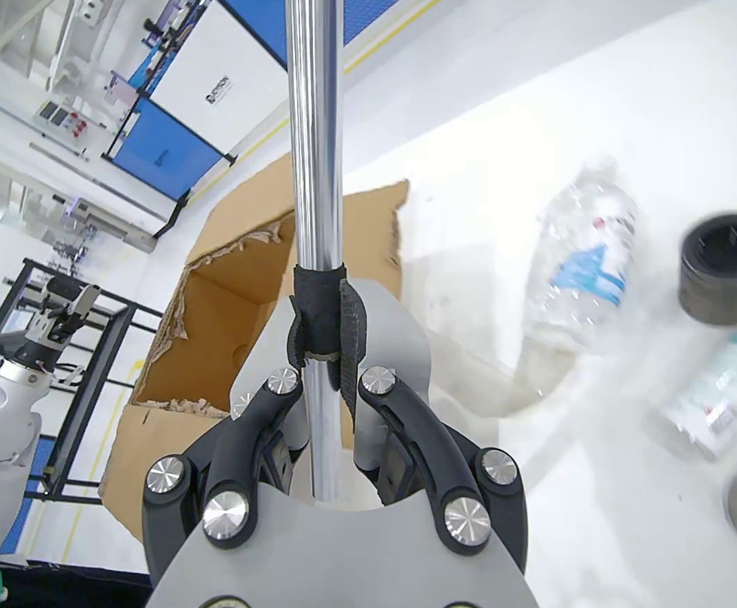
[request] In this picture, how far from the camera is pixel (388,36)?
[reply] Along the camera's viewing axis, pixel (388,36) is 94.8 inches out.
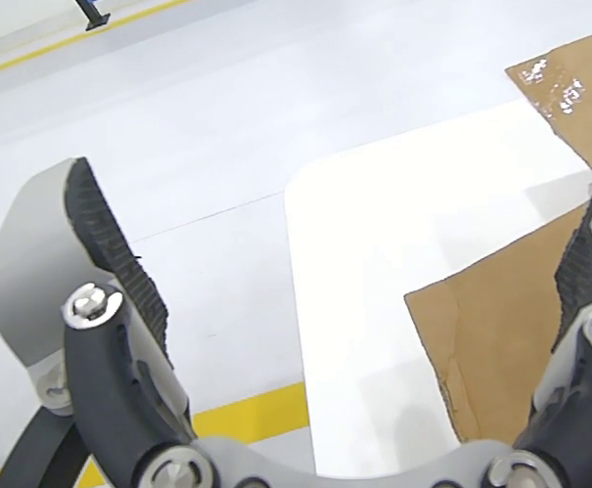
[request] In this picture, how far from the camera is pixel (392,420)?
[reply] Along the camera's viewing axis, pixel (392,420) is 13.7 inches out.
